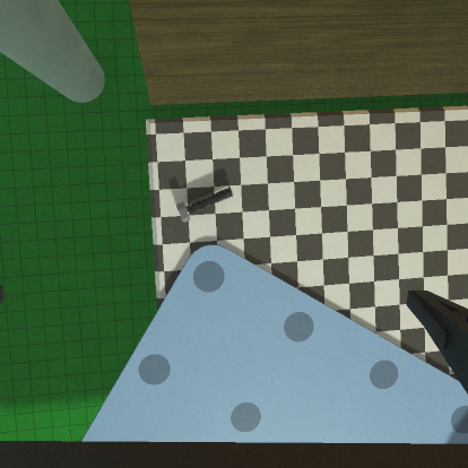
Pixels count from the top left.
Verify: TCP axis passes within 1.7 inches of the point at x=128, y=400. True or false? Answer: False.
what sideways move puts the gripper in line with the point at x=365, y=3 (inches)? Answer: 4.8 inches to the right.
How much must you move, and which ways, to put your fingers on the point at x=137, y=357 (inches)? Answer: 1.3 inches to the left; 2.9 inches down; 3.5 inches forward.
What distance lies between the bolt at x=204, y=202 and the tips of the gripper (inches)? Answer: 4.0 inches.
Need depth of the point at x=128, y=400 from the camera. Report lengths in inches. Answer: 9.1 inches.
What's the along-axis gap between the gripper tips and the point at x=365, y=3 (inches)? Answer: 11.6 inches.
